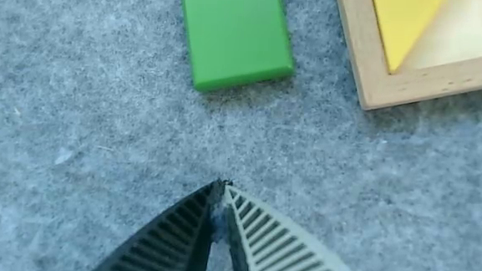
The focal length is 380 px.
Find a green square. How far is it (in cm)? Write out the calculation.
Location: (239, 43)
Opposite edges: (188, 41), (286, 24)
Apparent span = sqrt((286 - 188)**2 + (41 - 24)**2) = 99 px
Physical span ~ 3.4 cm
Depth = focal length * physical span / apparent span = 380 * 3.4 / 99 = 13.1 cm
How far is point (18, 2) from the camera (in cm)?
15.1
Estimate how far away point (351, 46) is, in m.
0.123
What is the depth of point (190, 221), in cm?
10.8
